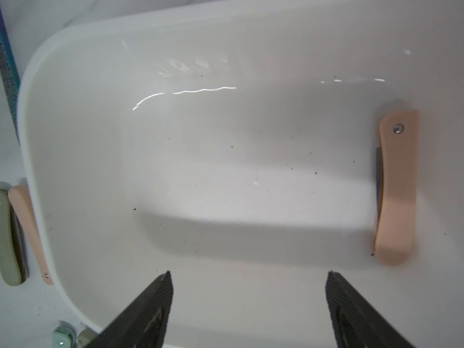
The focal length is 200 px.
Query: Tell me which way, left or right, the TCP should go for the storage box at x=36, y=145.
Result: Left
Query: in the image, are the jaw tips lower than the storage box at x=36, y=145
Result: Yes
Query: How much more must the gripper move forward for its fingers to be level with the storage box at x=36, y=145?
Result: Roughly 43mm
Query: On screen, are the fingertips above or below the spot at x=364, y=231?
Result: Below
